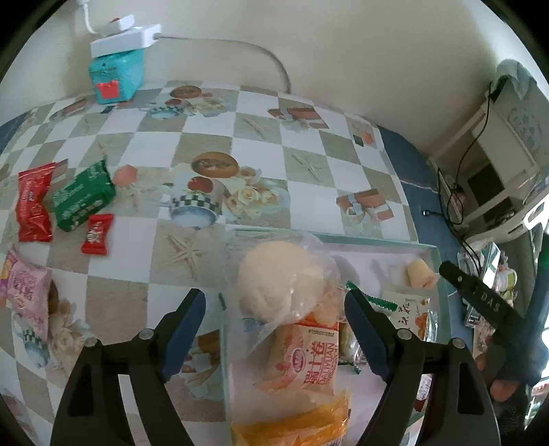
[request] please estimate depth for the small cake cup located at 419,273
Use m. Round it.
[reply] 0.22 m
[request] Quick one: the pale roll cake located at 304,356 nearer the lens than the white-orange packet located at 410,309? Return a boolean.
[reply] True
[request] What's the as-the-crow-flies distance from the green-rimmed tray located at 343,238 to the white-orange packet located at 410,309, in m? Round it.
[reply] 0.11 m
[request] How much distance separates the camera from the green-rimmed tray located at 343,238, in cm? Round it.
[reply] 20 cm
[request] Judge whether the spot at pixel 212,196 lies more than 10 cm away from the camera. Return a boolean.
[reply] True
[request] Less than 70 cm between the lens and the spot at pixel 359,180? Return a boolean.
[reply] True
